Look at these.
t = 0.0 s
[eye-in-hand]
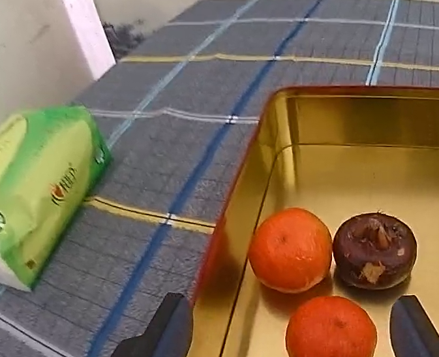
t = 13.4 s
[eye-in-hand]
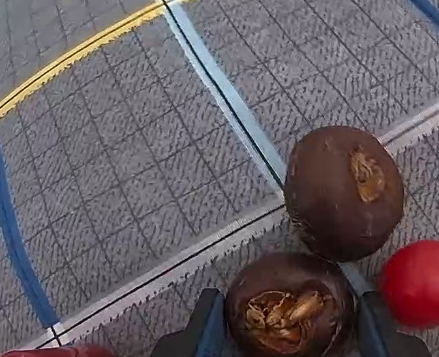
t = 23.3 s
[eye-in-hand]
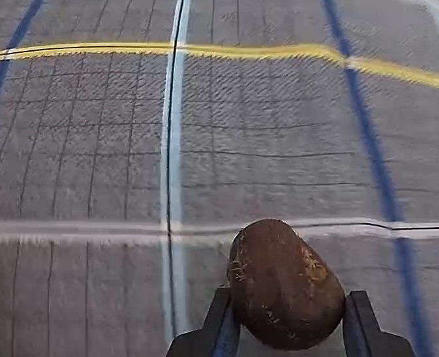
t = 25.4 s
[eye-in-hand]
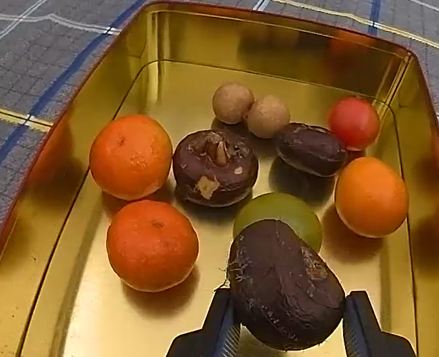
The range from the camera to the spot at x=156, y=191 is 19 centimeters.
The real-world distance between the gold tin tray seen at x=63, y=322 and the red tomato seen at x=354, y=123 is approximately 18 centimeters.
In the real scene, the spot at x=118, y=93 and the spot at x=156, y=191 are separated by 7 centimeters, point to point.
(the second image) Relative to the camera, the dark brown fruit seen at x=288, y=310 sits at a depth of 10 centimeters.
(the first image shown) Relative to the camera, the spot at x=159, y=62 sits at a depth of 45 centimeters.
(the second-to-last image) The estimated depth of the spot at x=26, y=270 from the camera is 15 centimeters.
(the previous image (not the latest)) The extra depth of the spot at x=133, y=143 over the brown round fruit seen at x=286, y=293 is 8 centimeters.
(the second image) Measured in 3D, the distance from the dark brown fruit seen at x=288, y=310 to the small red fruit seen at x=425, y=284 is 4 centimeters.
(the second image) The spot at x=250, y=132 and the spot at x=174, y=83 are 4 centimeters apart.
